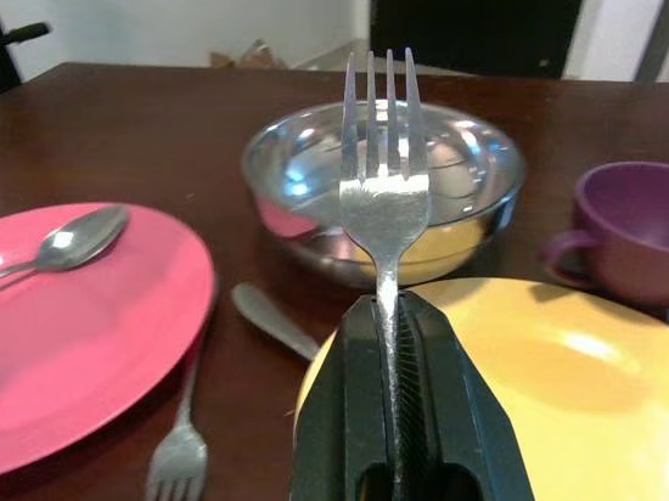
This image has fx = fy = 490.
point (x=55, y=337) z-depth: 27.7 cm.
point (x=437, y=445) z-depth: 6.7 cm.
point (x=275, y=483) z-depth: 21.2 cm.
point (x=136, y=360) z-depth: 25.5 cm.
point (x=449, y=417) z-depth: 7.0 cm.
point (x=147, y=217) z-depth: 34.9 cm.
